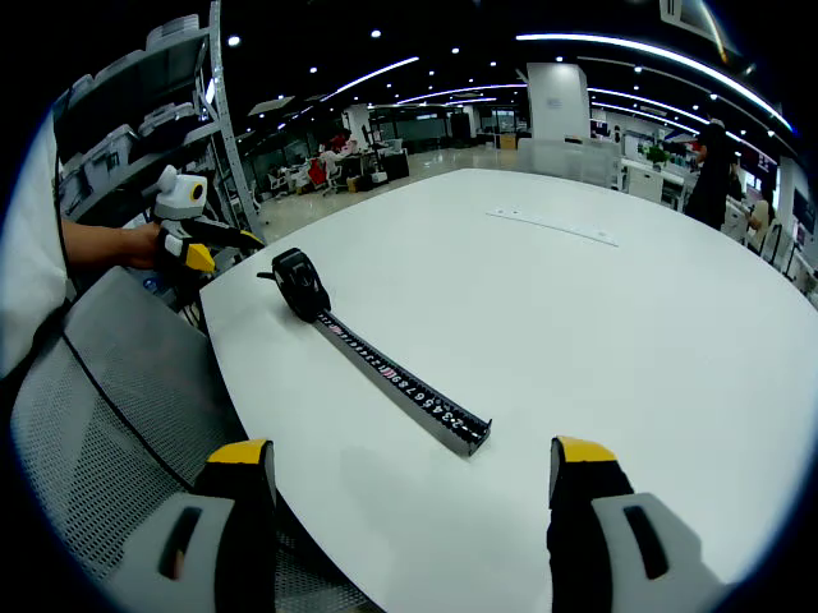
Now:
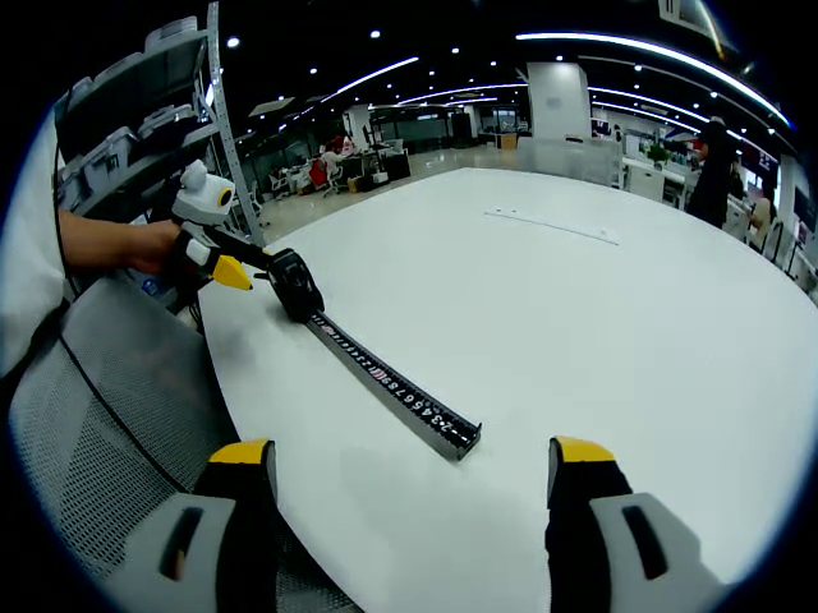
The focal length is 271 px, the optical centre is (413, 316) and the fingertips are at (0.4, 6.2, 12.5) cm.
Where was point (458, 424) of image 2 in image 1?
[469, 420]
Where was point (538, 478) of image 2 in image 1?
[540, 477]
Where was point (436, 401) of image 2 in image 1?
[446, 399]
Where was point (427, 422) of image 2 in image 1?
[438, 419]
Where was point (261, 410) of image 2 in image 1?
[265, 408]
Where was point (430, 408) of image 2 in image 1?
[440, 405]
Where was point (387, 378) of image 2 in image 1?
[397, 377]
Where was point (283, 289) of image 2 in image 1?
[289, 288]
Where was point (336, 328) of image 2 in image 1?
[344, 328]
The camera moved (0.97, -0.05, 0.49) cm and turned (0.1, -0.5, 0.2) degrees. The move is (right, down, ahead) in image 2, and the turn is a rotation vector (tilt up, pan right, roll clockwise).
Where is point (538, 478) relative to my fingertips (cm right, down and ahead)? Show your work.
In image 1: (540, 477)
Lens distortion: too large to triangulate
Depth by eye ≈ 14.7 cm
Right of the camera ≈ 8.6 cm
Down from the camera ≈ 11.1 cm
Offset = (right, down, depth) − fingertips = (8.6, 11.1, 14.7) − (0.4, 6.2, 12.5) = (8.2, 4.9, 2.2) cm
Between the fingers? no
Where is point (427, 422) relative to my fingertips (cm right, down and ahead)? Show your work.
In image 1: (438, 419)
Lens distortion: small
Without the rotation = (438, 419) rotated by (-0.1, 0.5, -0.2) degrees = (441, 420)
Shift in x = 441 − 427 = 14 px
Pixels from centre = 441 − 413 = 28 px
Depth = (focal length × move right − pixels from centre × move ahead) ÷ shift = (271 × 0.97 − 28 × 0.49) ÷ 14 = (262.87 − 13.72) ÷ 14 = 249.15 ÷ 14 = 17.8 cm
Right of the camera ≈ 1.0 cm
Down from the camera ≈ 7.3 cm
Offset = (right, down, depth) − fingertips = (1.0, 7.3, 17.8) − (0.4, 6.2, 12.5) = (0.6, 1.1, 5.3) cm
Between the fingers? no
